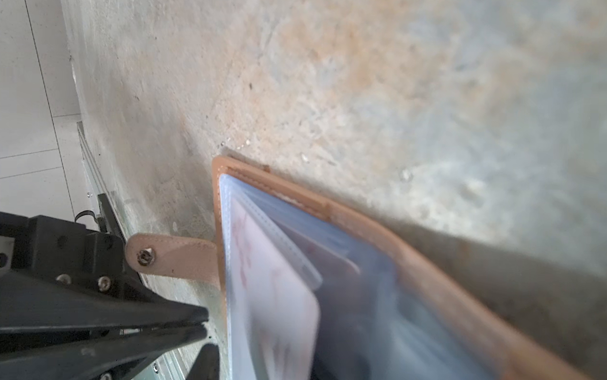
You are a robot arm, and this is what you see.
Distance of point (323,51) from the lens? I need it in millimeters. 71
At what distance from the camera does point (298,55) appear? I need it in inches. 3.1
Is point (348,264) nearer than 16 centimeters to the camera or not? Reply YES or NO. YES
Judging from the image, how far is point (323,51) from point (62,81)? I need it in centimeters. 61.9
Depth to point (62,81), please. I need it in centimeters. 49.5
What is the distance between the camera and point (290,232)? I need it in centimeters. 8.5
